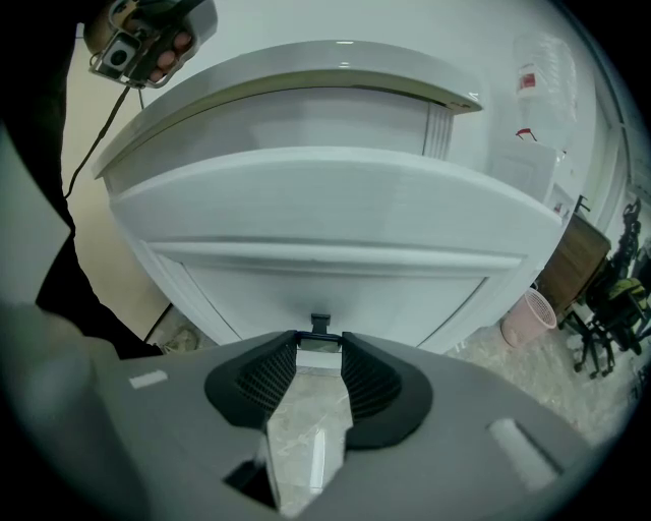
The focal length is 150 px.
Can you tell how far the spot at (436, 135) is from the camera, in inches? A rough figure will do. 7
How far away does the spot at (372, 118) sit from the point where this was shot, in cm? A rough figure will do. 17
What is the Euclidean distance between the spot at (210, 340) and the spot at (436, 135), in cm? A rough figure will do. 101
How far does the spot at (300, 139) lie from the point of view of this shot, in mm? 199
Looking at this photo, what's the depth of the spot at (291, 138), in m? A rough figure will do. 0.20
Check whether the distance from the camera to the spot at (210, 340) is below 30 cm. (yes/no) no
